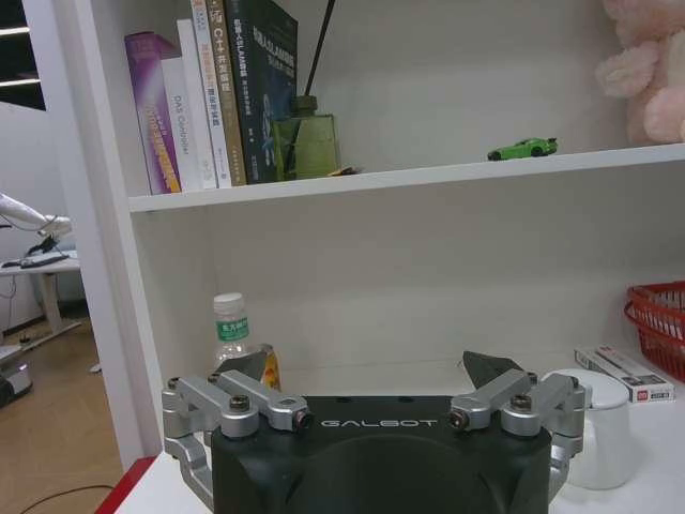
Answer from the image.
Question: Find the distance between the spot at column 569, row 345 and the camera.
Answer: 76.2 cm.

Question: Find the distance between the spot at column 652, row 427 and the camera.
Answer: 52.8 cm.

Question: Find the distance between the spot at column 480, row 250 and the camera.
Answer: 73.8 cm.

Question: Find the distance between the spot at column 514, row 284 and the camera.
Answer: 74.7 cm.

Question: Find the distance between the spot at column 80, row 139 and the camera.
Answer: 74.7 cm.

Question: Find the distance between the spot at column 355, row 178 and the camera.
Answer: 49.2 cm.

